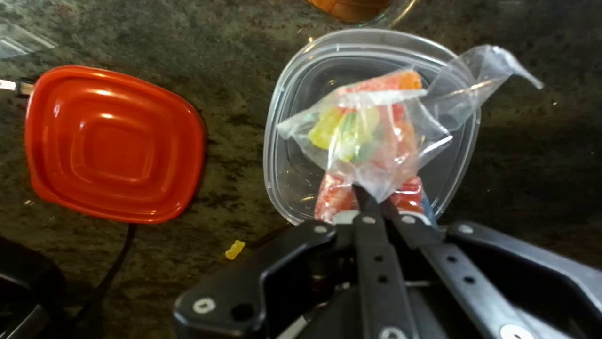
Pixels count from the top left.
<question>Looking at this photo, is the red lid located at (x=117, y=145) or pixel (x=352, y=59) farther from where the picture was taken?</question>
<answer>It's the red lid located at (x=117, y=145).</answer>
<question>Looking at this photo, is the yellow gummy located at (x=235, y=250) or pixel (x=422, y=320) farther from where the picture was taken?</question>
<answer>It's the yellow gummy located at (x=235, y=250).</answer>
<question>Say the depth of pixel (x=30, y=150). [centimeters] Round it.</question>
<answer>I'd estimate 32 centimeters.</answer>
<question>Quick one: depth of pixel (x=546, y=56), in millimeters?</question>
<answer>Depth: 315 millimeters.</answer>
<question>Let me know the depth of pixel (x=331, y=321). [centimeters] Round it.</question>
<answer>Roughly 8 centimeters.</answer>
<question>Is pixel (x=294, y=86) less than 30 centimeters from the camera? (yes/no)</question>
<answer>yes</answer>
